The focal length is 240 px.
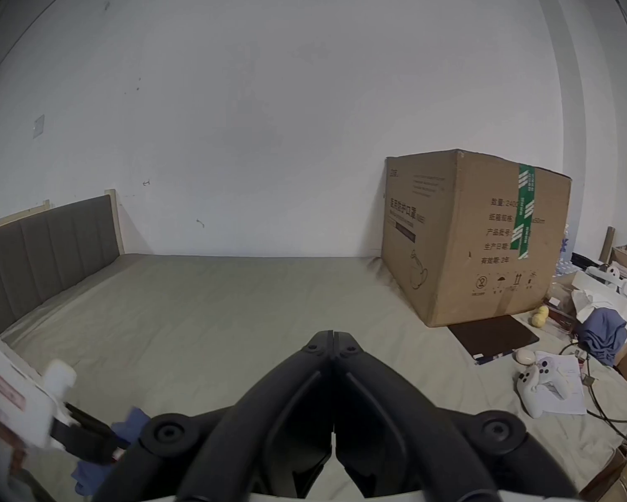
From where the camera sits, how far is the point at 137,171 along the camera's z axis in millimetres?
1028

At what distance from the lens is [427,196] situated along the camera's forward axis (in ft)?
2.10

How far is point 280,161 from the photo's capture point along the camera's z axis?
103.6 centimetres

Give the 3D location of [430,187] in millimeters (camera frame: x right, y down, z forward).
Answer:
(336, -181, 610)

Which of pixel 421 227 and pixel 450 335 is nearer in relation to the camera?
pixel 450 335

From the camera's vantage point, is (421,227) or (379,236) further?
(379,236)

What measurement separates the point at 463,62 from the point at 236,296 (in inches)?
61.30

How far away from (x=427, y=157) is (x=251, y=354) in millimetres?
723

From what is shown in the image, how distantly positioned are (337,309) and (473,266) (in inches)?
16.55

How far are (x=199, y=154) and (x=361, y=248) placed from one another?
3.078 ft

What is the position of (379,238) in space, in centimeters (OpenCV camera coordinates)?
(33.4, -6.1, 116.2)

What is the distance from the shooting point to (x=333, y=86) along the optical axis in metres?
0.91

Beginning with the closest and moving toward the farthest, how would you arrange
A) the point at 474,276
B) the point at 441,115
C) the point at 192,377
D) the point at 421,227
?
1. the point at 192,377
2. the point at 474,276
3. the point at 421,227
4. the point at 441,115

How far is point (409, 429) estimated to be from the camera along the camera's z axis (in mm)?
49

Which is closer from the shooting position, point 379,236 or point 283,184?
point 283,184

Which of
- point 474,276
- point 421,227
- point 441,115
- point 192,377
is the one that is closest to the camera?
point 192,377

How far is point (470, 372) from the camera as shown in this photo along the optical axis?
425 mm

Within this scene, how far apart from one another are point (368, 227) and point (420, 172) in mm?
487

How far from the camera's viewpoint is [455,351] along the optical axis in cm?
50.0

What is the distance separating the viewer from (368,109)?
947 mm

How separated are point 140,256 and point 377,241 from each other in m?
1.31

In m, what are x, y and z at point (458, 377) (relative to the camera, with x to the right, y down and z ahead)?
(0.316, 0.291, 0.420)

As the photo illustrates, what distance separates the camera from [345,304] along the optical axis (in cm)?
75.3
